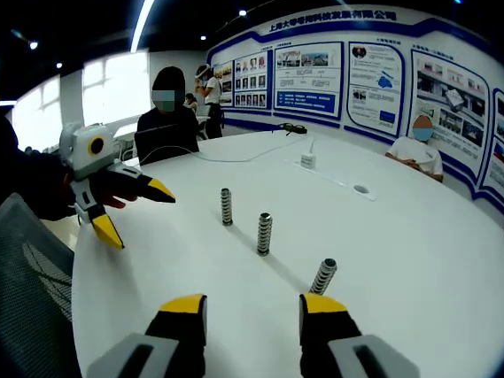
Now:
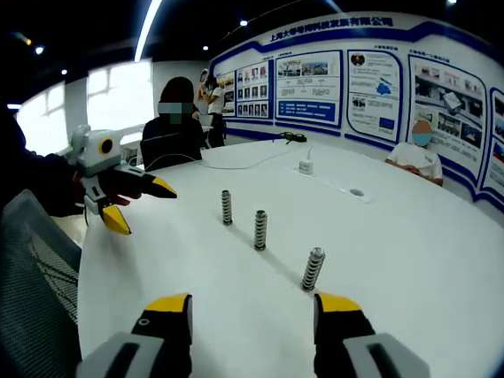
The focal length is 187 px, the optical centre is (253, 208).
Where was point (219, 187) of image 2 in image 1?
[218, 183]
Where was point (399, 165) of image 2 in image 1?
[399, 160]
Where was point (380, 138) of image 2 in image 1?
[380, 131]
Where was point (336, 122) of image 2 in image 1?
[335, 114]
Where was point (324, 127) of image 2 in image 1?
[323, 118]
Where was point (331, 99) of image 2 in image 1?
[331, 90]
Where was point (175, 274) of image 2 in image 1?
[174, 282]
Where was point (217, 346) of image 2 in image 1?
[222, 361]
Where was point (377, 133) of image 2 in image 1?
[377, 126]
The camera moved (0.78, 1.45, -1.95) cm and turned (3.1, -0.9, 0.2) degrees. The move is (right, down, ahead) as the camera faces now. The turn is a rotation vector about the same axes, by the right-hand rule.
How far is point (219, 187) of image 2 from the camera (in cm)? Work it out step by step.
Match in image 1: (218, 183)
Lens distortion: small
With the camera's turn undone = (218, 183) rotated by (-3.1, 0.9, -0.2) degrees = (221, 193)
Parallax in y = 193 − 187 = 6 px, too small to triangulate
Depth by eye ≈ 44.8 cm
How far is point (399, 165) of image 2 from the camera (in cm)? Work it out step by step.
Match in image 1: (399, 160)
Lens distortion: too large to triangulate
Depth by eye ≈ 120.5 cm
